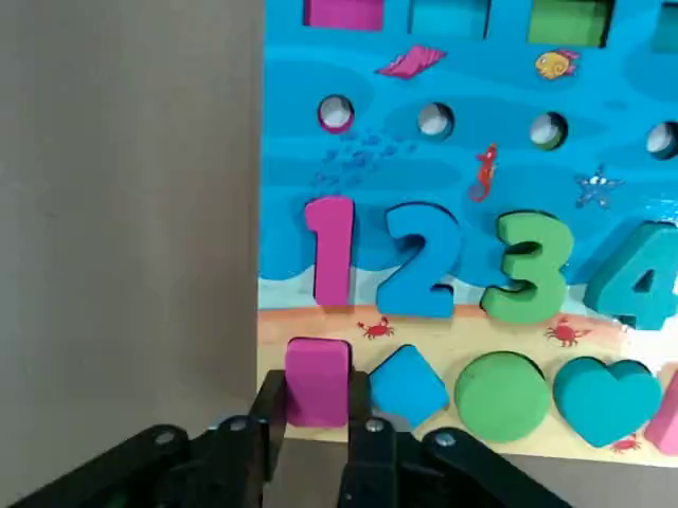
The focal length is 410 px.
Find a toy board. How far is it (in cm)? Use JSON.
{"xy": [469, 161], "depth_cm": 13.1}
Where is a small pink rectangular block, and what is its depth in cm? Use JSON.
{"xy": [316, 362], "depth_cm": 14.2}
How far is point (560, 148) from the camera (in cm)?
12.9
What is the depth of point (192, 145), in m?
0.140
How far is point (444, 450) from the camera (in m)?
0.098
